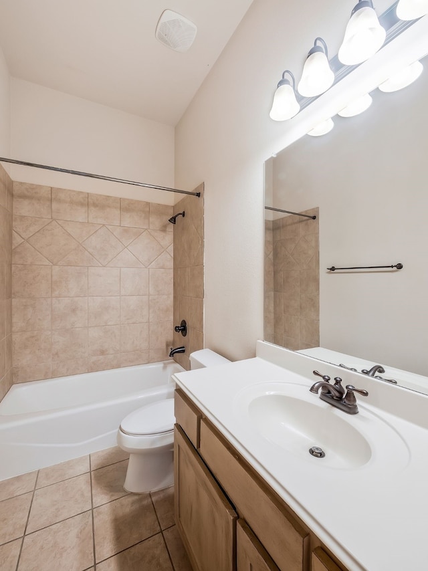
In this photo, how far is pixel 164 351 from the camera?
2.49 m

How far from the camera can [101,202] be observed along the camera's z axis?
2.20 metres

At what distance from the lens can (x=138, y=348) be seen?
2355 millimetres

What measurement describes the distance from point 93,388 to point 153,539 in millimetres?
1282

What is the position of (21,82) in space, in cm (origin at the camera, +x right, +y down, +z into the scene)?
(-152, -160, 192)

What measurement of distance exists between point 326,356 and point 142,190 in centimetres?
218

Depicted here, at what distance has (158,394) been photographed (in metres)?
1.82

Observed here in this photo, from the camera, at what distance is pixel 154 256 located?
2.42 m

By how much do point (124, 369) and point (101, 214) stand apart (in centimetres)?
143

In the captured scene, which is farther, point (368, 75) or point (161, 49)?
point (161, 49)

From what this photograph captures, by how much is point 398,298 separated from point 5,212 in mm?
2345

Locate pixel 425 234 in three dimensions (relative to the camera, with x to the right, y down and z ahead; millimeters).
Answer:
(607, -147, 700)

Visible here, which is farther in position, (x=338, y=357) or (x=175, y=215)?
(x=175, y=215)

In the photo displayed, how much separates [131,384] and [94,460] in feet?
2.19

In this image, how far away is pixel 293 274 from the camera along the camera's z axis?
115 centimetres

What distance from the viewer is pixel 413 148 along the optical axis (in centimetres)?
73

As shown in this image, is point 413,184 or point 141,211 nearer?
point 413,184

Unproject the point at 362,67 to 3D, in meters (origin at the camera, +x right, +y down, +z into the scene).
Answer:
(0.51, -0.75, 0.84)

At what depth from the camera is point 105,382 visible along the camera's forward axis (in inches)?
85.1

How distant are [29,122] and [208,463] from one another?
2660 mm

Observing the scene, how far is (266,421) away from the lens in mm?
865

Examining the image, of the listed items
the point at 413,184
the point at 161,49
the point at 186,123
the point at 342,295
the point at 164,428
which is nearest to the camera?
the point at 413,184

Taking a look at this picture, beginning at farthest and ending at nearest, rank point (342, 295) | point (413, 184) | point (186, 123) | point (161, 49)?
point (186, 123)
point (161, 49)
point (342, 295)
point (413, 184)
